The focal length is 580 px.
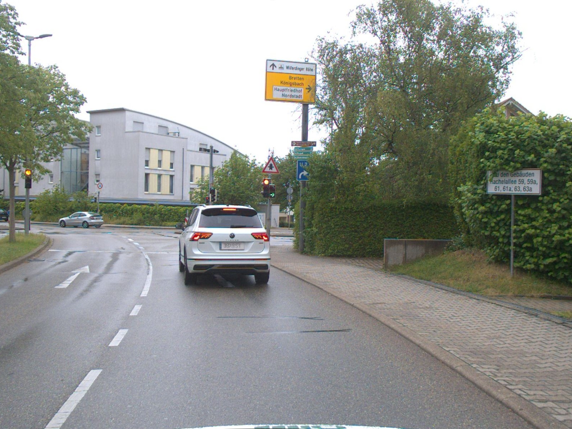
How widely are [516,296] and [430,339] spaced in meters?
3.76

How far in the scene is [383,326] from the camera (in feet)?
26.1

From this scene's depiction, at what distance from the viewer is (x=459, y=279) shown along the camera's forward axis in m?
11.6

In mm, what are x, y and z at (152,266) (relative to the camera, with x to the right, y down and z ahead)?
(-3830, 1412, 16434)

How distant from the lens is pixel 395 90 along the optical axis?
2030 centimetres

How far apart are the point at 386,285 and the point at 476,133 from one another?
346 cm

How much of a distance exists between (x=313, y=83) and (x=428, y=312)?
1476cm

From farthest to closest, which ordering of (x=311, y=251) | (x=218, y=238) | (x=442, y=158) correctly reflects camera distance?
(x=311, y=251) → (x=442, y=158) → (x=218, y=238)

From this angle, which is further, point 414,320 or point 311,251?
point 311,251

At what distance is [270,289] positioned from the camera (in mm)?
11869

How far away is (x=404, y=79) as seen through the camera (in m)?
19.4

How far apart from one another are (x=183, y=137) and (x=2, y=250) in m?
58.0

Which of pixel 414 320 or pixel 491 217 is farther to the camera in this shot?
pixel 491 217

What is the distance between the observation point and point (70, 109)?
74.4ft

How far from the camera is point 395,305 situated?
31.2ft

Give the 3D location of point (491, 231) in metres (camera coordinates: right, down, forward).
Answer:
(3.95, 0.31, 11.24)

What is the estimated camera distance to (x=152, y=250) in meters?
23.1

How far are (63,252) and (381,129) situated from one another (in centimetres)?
1180

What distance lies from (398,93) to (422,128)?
174 centimetres

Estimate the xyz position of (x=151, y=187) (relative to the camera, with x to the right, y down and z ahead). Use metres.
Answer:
(-15.70, -2.99, 66.98)

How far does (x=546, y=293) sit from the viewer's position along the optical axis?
10071 millimetres

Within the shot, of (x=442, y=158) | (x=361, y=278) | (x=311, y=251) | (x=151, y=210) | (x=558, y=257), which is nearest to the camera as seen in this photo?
(x=558, y=257)
